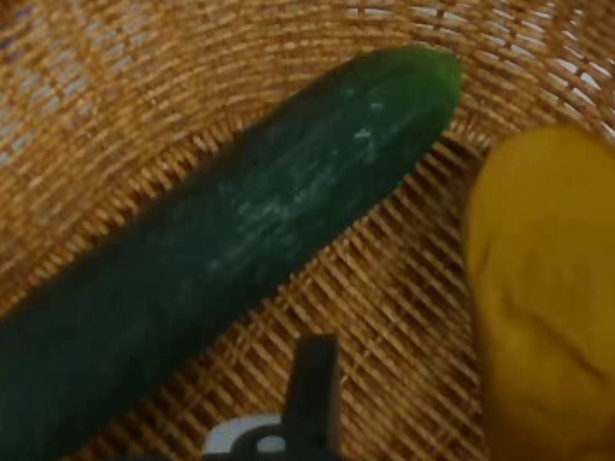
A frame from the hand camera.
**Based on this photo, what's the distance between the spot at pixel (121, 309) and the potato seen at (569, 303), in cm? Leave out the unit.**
10.9

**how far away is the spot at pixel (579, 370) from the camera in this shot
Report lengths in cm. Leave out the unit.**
22.9

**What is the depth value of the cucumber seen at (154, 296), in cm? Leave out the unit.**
26.3

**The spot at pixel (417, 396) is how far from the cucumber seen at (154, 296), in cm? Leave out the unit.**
7.9

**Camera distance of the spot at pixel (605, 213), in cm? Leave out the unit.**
23.8

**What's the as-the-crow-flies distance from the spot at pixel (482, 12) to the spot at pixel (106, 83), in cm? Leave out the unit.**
11.3

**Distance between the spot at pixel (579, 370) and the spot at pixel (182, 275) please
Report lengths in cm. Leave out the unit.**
10.1

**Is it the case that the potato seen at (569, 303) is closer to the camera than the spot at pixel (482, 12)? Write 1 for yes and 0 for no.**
1

